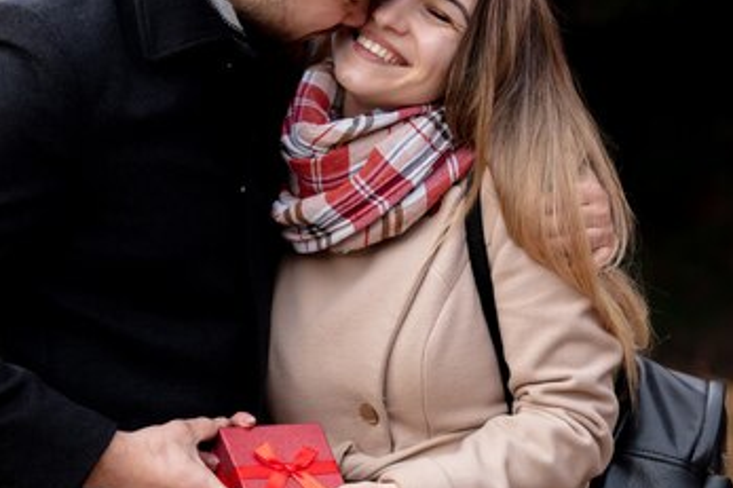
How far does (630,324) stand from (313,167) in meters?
0.53

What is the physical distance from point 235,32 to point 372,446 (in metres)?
0.64

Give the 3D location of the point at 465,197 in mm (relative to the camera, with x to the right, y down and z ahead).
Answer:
(145, -68, 2570)

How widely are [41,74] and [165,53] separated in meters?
0.19

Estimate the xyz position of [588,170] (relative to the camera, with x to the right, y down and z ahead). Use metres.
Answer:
(0.33, -0.11, 2.67)

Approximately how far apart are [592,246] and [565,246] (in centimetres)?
12

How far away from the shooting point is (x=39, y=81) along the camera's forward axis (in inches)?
89.1

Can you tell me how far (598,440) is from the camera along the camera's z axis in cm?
252

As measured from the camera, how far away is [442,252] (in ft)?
8.36

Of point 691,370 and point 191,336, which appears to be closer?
point 191,336

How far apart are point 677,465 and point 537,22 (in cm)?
70

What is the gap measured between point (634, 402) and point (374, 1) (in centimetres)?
73

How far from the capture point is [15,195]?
224 centimetres

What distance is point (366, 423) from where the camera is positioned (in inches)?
102

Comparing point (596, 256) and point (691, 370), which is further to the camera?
point (691, 370)

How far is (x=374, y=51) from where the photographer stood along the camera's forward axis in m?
2.62

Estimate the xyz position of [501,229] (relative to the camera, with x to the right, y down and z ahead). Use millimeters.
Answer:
(194, -21, 2530)

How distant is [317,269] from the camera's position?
2.67 meters

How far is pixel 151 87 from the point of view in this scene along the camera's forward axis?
2.39 meters

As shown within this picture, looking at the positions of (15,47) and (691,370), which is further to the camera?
(691,370)

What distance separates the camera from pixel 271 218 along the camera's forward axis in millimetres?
2630
